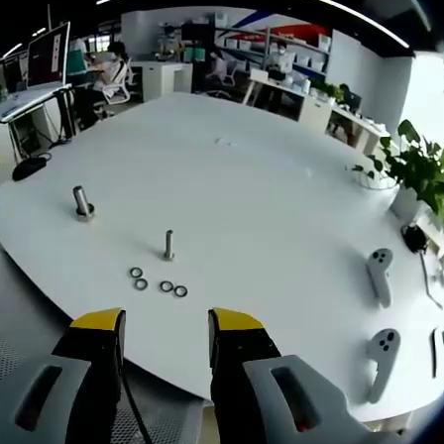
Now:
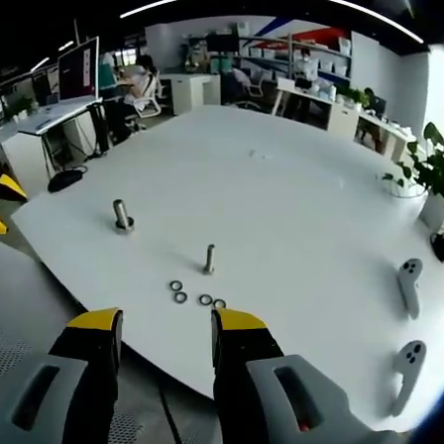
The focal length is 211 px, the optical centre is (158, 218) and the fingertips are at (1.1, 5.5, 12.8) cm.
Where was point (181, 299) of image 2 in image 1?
[141, 286]
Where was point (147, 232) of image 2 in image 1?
[107, 219]
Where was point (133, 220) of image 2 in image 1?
[93, 207]
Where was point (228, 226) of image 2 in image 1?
[189, 212]
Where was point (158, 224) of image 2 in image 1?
[118, 211]
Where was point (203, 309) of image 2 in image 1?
[164, 296]
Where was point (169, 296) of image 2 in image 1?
[130, 283]
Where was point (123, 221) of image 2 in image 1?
[83, 208]
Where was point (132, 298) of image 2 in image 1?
[93, 287]
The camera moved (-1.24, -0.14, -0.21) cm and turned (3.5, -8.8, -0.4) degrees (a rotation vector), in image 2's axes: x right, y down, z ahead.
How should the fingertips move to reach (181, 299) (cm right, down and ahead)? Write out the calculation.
In image 1: (141, 286)
Lens distortion: small
With the camera's turn undone = (141, 286) rotated by (-3.5, 8.8, 0.4) degrees = (173, 300)
Parallax in x = 173 - 181 = -8 px, too small to triangulate
Estimated depth: about 27.2 cm
Right of the camera: about 3.2 cm
Down from the camera: about 11.2 cm
Offset = (right, down, depth) - fingertips = (3.2, 11.2, 27.2) - (1.1, 5.5, 12.8) = (2.1, 5.7, 14.4) cm
Between the fingers? no
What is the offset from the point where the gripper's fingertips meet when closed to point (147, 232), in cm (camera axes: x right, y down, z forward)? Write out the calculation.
In image 1: (107, 219)
Lens distortion: small
With the camera's turn undone = (107, 219) rotated by (-3.5, 8.8, 0.4) degrees = (140, 232)
Parallax in x = 140 - 147 = -7 px, too small to triangulate
Estimated depth: about 37.8 cm
Right of the camera = (x - centre x) * depth / focal length = (147 - 158) * 37.8 / 211 = -2.0 cm
Down from the camera = (y - centre y) * depth / focal length = (232 - 218) * 37.8 / 211 = 2.5 cm
Offset = (right, down, depth) - fingertips = (-2.0, 2.5, 37.8) - (1.1, 5.5, 12.8) = (-3.1, -3.0, 25.0) cm
Between the fingers? no
